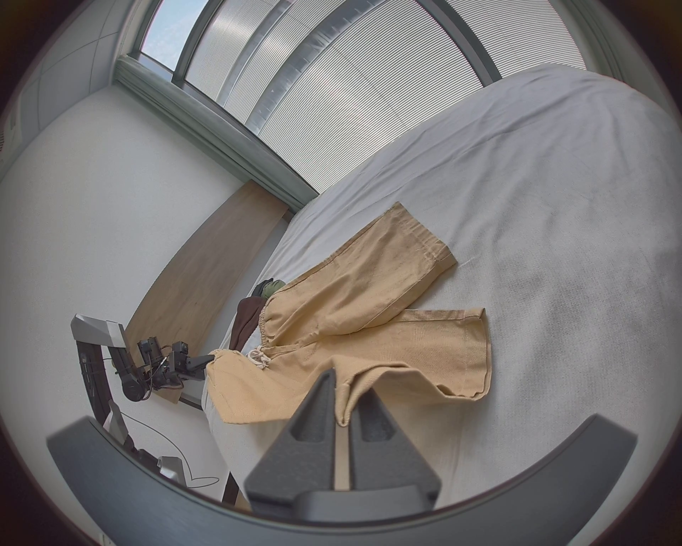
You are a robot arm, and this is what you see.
Checking: how far is the point at (x=345, y=163) from my camera right now, in cm?
117 centimeters
Distance, the point at (x=287, y=153) to the point at (x=296, y=192), in cm?
30 centimeters
Straight-line distance, the point at (x=345, y=163) to the point at (x=470, y=343), in cm?
131 centimeters
Which of the two, the point at (x=274, y=250) or the point at (x=470, y=343), is further from the camera?
the point at (x=274, y=250)
I'm trying to tell which is farther from the camera, the point at (x=484, y=316) or the point at (x=293, y=221).
the point at (x=293, y=221)
What's the z-distance of the point at (x=287, y=153) from the camera, in cm?
119 centimeters
